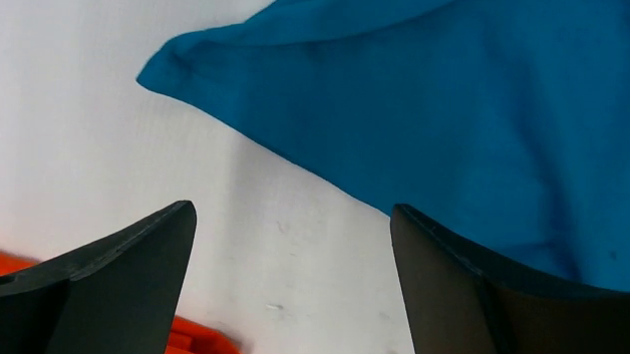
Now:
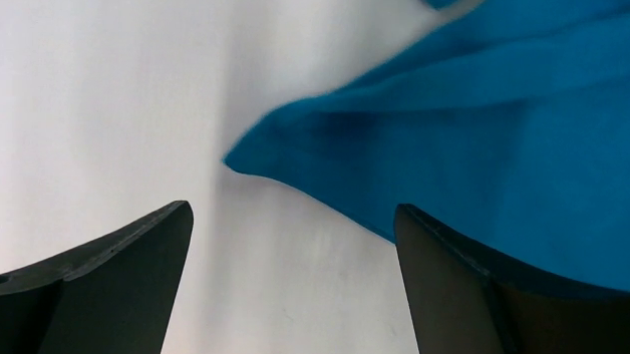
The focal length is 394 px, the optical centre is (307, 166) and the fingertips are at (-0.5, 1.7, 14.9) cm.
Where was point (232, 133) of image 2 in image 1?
[142, 58]
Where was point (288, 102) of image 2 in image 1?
[182, 33]
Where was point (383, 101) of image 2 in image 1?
[258, 35]
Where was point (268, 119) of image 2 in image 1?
[168, 46]
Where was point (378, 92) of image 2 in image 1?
[252, 27]
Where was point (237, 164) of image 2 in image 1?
[147, 84]
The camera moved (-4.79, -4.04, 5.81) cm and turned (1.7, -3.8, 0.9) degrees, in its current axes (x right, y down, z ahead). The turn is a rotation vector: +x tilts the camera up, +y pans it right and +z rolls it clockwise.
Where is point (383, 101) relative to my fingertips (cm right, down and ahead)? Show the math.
Same point in image 1: (258, 35)
Lens distortion: small
Without the rotation = (258, 35) rotated by (-1.7, 3.8, -0.9) degrees = (283, 49)
Disparity in x = 283 - 383 = -100 px
Pixels from centre = 283 - 307 = -24 px
Depth = (focal length · move right - pixels from centre · move ahead) / disparity = (394 · (-4.79) - (-24) · 5.81) / (-100) = (-1887.26 - (-139.44)) / (-100) = -1747.82 / (-100) = 17.5 cm
Right of the camera = (x - centre x) · depth / focal length = (383 - 307) · 17.5 / 394 = 3.4 cm
Down from the camera = (y - centre y) · depth / focal length = (101 - 166) · 17.5 / 394 = -2.9 cm
From the fingertips = (right, down, depth) - fingertips = (3.4, -2.9, 17.5) - (-0.5, 1.7, 14.9) = (3.9, -4.6, 2.6) cm
Would the fingertips close on that exact spot? no
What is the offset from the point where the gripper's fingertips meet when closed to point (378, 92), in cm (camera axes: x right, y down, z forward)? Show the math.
Same point in image 1: (252, 27)
Lens distortion: small
Without the rotation = (252, 27) rotated by (-1.7, 3.8, -0.9) degrees = (277, 42)
Disparity in x = 277 - 378 = -101 px
Pixels from centre = 277 - 307 = -30 px
Depth = (focal length · move right - pixels from centre · move ahead) / disparity = (394 · (-4.79) - (-30) · 5.81) / (-101) = (-1887.26 - (-174.3)) / (-101) = -1712.96 / (-101) = 17.0 cm
Right of the camera = (x - centre x) · depth / focal length = (378 - 307) · 17.0 / 394 = 3.1 cm
Down from the camera = (y - centre y) · depth / focal length = (92 - 166) · 17.0 / 394 = -3.2 cm
From the fingertips = (right, down, depth) - fingertips = (3.1, -3.2, 17.0) - (-0.5, 1.7, 14.9) = (3.6, -4.9, 2.1) cm
Would the fingertips close on that exact spot? no
